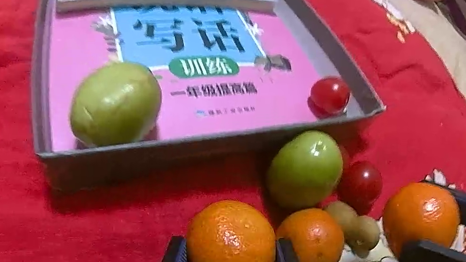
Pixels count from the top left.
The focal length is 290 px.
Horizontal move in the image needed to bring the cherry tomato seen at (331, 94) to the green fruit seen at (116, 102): left.
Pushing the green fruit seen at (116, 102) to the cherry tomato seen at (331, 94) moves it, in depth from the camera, farther
